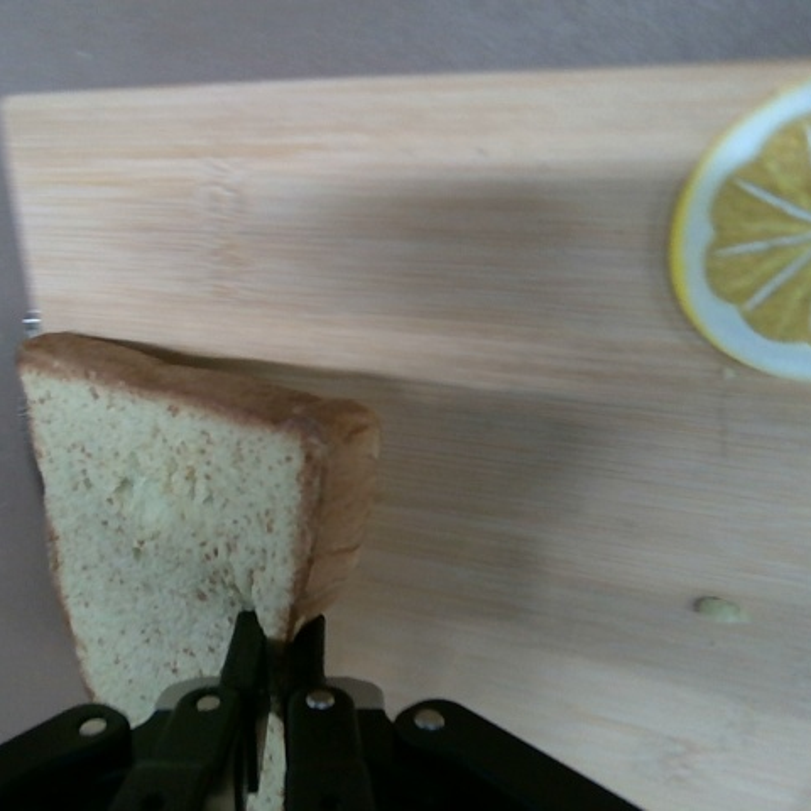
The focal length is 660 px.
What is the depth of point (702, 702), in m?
0.17
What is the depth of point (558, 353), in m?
0.15
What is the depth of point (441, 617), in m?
0.19
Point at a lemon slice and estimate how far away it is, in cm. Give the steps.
Location: (766, 237)
Edges: (766, 105), (766, 370)
Size in pixels = 370 - 105 = 265 px
Real size ~ 5.2 cm
Depth = focal length * real size / size in pixels = 660 * 5.2 / 265 = 13.0 cm
